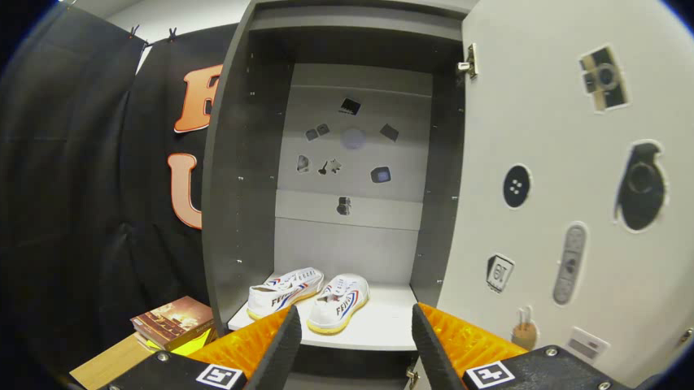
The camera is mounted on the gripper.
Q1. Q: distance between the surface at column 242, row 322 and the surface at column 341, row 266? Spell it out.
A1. twenty-nine centimetres

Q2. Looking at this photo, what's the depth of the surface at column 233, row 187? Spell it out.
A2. thirty-nine centimetres

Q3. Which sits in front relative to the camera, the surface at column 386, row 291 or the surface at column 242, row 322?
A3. the surface at column 242, row 322

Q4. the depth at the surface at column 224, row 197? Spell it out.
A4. thirty-seven centimetres

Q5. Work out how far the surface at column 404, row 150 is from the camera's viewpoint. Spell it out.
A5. fifty-nine centimetres

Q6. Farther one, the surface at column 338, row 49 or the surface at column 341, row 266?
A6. the surface at column 341, row 266

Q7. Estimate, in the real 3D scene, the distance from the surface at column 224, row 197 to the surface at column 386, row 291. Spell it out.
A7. thirty-nine centimetres

